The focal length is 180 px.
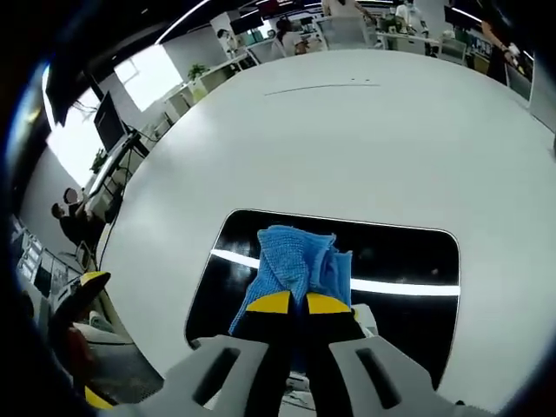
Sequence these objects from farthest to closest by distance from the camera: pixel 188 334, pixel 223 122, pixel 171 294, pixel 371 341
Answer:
pixel 223 122 → pixel 171 294 → pixel 188 334 → pixel 371 341

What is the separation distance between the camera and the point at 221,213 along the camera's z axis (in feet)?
0.700

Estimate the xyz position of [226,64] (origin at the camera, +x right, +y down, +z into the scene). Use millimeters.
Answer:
(-1197, -2867, 2574)

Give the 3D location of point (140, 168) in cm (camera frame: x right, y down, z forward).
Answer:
(-54.3, -15.5, 49.9)

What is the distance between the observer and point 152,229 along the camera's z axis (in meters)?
0.249

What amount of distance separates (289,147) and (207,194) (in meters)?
0.135

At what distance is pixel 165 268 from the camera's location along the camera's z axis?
7.65 inches

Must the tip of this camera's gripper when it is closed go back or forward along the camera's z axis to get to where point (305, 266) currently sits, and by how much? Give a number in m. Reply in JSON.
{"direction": "back", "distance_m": 0.019}

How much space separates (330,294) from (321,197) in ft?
0.334

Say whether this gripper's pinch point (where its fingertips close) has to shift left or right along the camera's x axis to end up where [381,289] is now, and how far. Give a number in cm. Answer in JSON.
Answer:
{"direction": "right", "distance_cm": 5.8}

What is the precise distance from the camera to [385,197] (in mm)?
159

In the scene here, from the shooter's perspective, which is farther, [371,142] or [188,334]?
[371,142]

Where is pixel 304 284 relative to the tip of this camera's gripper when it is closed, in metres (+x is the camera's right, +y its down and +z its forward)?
(-0.001, -0.011, -0.024)

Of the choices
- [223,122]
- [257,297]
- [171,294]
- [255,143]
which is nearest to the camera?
[257,297]

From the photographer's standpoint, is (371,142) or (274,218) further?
(371,142)

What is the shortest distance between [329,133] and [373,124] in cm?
7.0

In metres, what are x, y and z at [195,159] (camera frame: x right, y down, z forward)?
(-0.187, -0.104, 0.325)

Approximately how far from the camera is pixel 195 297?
0.156 m

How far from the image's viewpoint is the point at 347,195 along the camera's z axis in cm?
17.3

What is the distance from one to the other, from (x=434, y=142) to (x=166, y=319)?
40.8 centimetres

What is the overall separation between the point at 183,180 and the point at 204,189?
0.083 m

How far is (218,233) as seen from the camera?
0.192 metres

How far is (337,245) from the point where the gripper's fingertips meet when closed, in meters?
0.044

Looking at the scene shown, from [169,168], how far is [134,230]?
0.167 m

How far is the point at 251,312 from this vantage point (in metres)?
0.083

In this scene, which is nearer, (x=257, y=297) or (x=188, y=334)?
(x=257, y=297)

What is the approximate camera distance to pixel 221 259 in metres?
0.171
